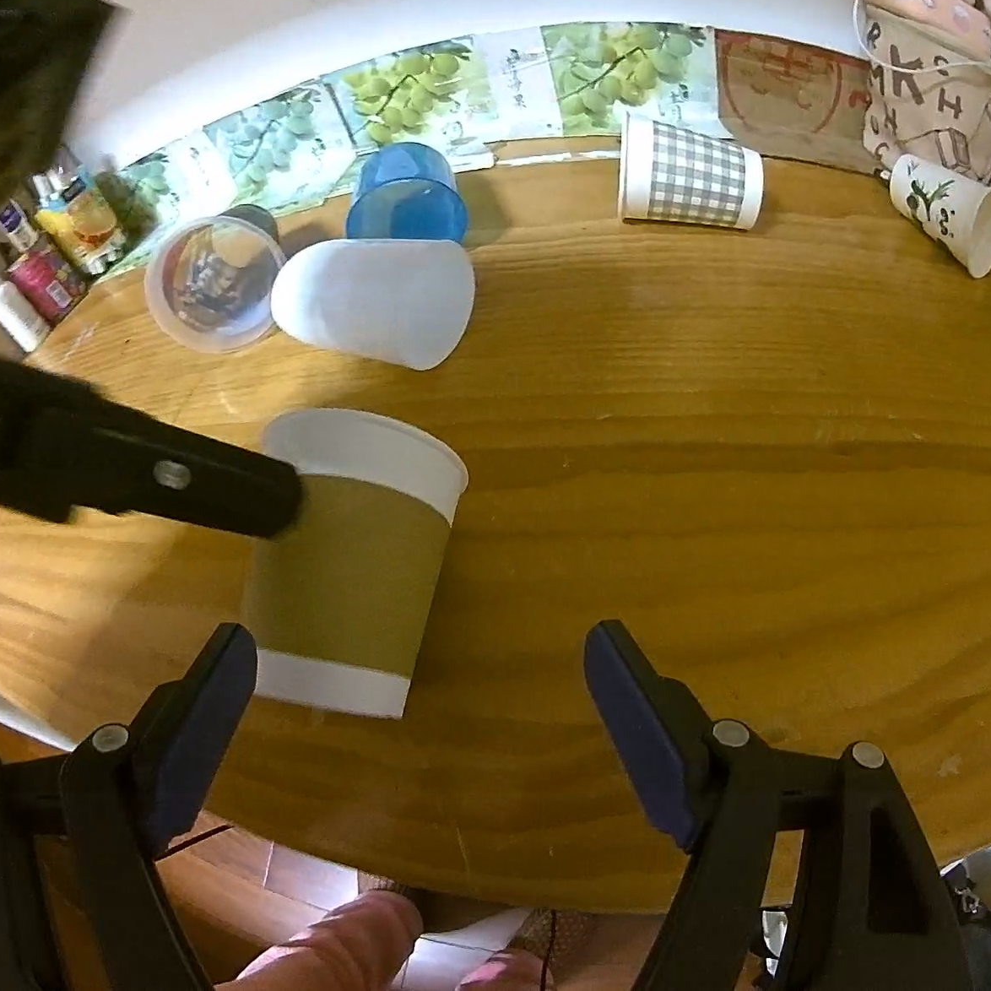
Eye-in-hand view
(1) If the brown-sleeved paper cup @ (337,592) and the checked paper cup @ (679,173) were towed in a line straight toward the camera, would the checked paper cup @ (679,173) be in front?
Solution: no
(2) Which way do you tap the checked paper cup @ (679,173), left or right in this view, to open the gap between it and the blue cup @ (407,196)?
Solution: right
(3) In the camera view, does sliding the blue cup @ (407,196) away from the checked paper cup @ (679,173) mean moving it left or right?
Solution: left
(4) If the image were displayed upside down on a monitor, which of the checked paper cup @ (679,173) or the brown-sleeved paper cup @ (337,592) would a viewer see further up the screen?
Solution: the brown-sleeved paper cup
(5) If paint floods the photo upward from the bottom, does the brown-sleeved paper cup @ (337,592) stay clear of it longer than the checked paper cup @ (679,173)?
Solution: no
